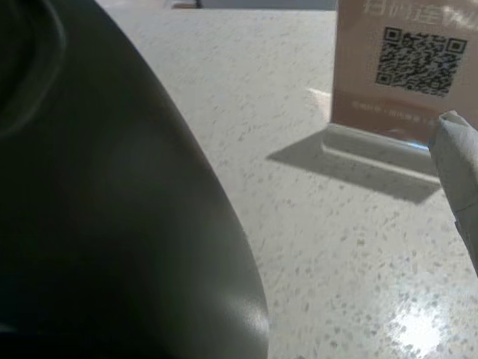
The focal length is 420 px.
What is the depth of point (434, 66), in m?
0.234
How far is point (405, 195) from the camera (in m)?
0.269
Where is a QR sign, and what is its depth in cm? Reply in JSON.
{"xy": [419, 62], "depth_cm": 23.6}
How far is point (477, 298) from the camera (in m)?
0.225
